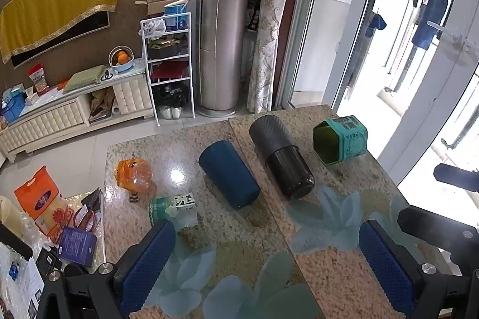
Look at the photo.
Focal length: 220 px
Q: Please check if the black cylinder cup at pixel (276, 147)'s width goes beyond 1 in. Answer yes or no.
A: yes
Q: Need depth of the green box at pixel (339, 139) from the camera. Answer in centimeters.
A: It's 43.5 cm away.
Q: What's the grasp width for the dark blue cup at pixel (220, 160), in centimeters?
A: It's about 6.4 cm across.
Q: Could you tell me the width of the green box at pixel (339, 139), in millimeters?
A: That'd be about 92 mm.
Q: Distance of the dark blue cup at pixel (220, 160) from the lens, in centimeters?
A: Roughly 38.5 cm from the viewpoint.
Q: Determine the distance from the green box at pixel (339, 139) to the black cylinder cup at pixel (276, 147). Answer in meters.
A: 0.133 m
